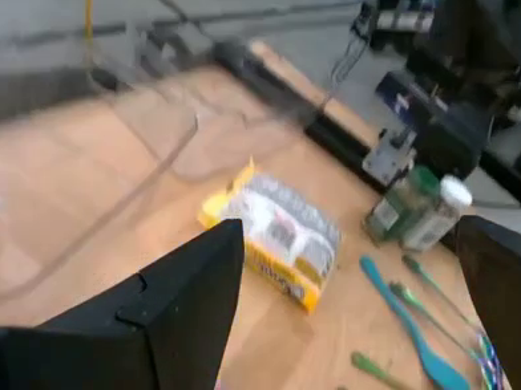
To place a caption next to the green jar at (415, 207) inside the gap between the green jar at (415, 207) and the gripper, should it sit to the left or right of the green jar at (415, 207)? Left
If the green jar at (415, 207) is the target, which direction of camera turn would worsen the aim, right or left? Left
